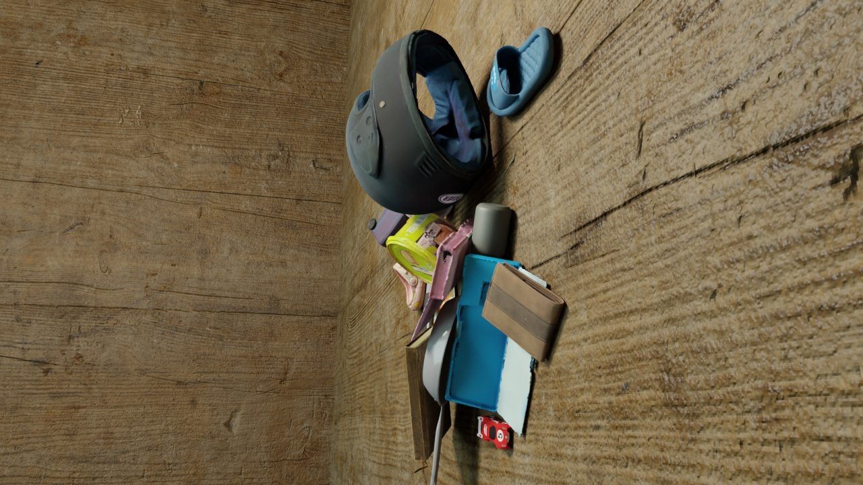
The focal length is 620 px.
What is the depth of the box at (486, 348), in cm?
96.1
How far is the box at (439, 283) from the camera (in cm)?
106.8
